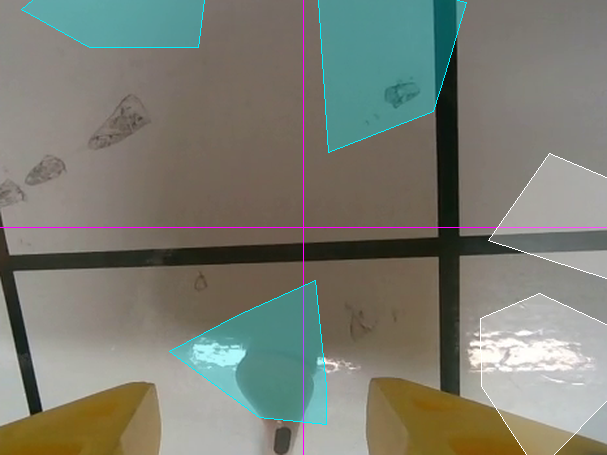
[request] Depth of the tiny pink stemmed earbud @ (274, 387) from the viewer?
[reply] approximately 110 mm
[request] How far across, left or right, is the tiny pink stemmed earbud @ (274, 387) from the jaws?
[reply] 3 mm to the right
